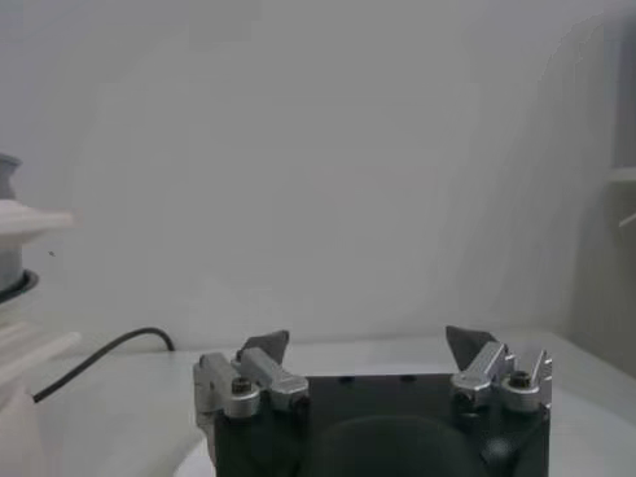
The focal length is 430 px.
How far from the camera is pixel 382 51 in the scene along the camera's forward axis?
21.96 inches

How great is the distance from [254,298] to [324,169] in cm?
19.3

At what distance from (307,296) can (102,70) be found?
372 mm

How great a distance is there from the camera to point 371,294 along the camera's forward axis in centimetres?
58.1

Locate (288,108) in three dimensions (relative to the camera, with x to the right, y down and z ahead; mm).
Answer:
(-37, -166, 555)

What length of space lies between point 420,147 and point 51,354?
486 mm

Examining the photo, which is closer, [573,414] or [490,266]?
[573,414]

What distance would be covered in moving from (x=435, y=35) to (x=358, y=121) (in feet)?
0.516

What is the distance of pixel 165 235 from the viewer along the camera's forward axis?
558mm

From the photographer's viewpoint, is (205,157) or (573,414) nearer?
(573,414)

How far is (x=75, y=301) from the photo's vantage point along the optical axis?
0.558 m

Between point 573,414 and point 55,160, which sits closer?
point 573,414

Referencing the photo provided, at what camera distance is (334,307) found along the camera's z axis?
22.79 inches

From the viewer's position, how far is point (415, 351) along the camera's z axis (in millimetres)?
510

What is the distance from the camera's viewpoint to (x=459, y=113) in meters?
0.574

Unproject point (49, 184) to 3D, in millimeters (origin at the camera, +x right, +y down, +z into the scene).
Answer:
(-323, -65, 547)

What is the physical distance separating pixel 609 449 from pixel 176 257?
0.497 meters

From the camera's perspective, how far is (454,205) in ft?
1.910

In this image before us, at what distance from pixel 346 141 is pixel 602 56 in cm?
40.2

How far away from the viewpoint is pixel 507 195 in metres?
0.589

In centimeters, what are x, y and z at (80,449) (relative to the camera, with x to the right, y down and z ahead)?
(-18.7, 16.7, 35.2)
